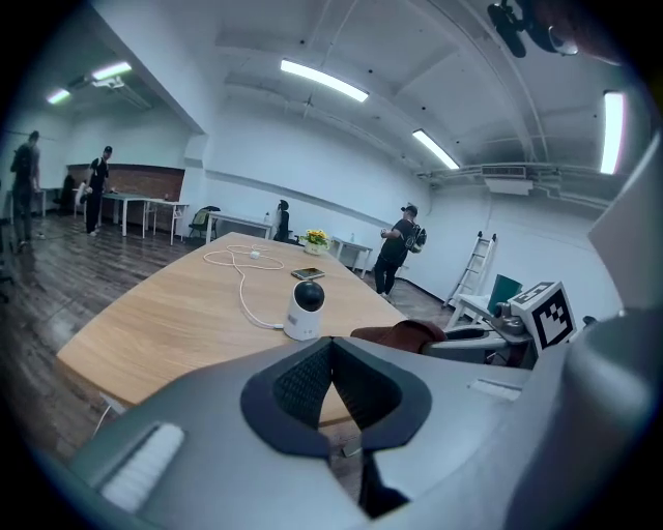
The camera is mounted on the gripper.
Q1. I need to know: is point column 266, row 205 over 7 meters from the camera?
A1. No

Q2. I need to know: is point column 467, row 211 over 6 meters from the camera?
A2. No

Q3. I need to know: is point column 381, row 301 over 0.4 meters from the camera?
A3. Yes

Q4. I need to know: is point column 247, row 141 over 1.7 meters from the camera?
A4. Yes

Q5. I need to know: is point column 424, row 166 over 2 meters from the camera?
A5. Yes

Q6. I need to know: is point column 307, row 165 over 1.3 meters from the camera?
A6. Yes

